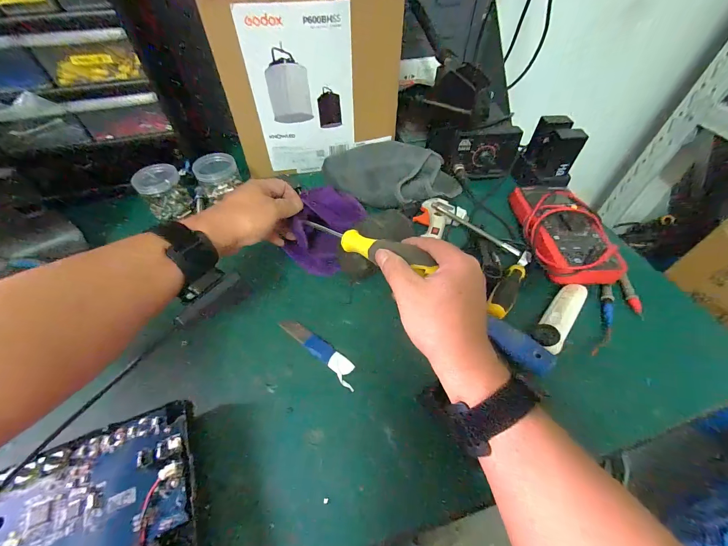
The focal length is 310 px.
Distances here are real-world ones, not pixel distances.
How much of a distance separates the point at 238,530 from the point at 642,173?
4.732ft

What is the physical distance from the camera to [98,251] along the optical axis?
0.733 feet

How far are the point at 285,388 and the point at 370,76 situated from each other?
45.5 cm

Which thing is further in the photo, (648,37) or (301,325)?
(648,37)

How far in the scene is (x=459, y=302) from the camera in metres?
0.218

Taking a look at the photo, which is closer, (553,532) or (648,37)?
(553,532)

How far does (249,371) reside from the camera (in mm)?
343

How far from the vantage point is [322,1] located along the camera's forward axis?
0.388 m

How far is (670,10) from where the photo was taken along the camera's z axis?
2.644 feet

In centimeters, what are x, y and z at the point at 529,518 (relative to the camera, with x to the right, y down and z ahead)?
(9.9, 14.7, 18.6)

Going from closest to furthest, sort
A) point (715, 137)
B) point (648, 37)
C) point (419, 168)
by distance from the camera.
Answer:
point (419, 168)
point (648, 37)
point (715, 137)

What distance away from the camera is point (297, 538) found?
10.07 inches

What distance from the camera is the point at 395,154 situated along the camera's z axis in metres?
0.519

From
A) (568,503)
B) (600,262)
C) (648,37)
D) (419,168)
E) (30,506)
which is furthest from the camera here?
(648,37)

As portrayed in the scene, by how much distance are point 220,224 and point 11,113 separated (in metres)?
0.388

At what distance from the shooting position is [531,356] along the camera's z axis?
319 millimetres

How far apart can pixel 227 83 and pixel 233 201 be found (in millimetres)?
263

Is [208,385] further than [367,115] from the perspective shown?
No

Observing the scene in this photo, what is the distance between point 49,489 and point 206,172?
15.77 inches

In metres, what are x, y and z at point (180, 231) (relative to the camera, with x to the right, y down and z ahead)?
(-0.156, -0.036, 0.264)

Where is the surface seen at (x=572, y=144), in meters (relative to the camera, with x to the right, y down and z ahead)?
(0.318, -0.196, 0.474)

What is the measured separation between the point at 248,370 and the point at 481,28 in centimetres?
76.0

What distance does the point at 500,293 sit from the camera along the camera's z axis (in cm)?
38.5
